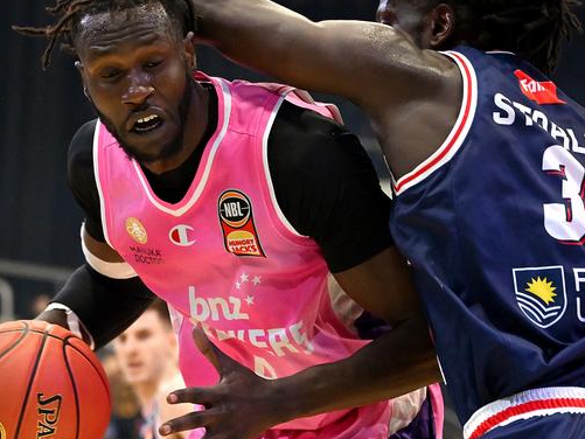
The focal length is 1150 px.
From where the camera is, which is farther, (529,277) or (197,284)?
(197,284)

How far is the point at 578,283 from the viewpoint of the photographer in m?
2.33

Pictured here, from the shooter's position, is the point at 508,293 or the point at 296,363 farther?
the point at 296,363

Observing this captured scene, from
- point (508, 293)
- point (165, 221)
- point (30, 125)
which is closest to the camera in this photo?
point (508, 293)

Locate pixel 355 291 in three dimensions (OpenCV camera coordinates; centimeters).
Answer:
(14, 16, 263)

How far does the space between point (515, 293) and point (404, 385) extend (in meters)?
0.43

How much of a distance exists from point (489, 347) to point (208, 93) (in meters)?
0.94

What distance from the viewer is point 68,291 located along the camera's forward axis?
3266 millimetres

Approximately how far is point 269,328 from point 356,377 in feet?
0.99

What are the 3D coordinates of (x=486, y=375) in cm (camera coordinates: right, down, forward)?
(39, 31, 232)

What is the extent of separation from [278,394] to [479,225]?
1.81 feet

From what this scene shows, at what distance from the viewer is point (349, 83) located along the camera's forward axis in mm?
2474

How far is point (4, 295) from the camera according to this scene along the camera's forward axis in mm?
8914

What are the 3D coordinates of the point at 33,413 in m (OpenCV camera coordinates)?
(-0.62, 0.46, 2.73)

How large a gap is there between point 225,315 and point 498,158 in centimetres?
79

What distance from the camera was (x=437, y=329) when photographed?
2.40 metres

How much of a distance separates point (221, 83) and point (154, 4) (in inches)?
11.2

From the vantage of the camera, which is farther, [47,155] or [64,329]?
[47,155]

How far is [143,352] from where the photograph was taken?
6063mm

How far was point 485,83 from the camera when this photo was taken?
8.18 feet

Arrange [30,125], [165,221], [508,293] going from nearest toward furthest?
[508,293], [165,221], [30,125]

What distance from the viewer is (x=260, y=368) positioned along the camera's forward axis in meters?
2.89

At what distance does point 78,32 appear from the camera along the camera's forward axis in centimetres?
262
